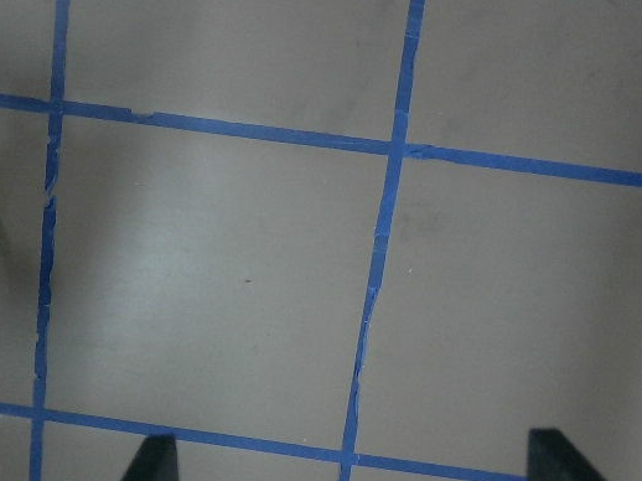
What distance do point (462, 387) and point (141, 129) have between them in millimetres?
304

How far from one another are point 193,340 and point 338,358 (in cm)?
11.1

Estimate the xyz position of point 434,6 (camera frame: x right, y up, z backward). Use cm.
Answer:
(7.7, 15.9, -39.3)

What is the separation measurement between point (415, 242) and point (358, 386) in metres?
0.118

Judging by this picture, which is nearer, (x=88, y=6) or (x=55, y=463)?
(x=88, y=6)

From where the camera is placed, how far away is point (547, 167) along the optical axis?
0.410m

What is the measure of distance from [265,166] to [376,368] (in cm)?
17.2

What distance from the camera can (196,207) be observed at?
41.8 centimetres

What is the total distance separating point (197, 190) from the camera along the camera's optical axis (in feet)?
1.365

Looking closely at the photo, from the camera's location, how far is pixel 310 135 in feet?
1.340

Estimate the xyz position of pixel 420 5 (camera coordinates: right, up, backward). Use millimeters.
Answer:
(68, 160, -393)

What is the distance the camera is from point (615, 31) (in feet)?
1.291

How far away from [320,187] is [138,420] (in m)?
0.231

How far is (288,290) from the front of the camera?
428 millimetres

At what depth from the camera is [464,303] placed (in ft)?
1.401

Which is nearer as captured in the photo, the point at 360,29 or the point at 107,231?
the point at 360,29

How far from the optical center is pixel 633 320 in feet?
1.400

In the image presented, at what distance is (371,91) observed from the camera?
0.403 metres

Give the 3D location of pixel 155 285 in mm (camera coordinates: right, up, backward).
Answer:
(-124, -34, -428)

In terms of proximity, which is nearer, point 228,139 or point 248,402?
point 228,139

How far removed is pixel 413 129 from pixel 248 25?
136mm
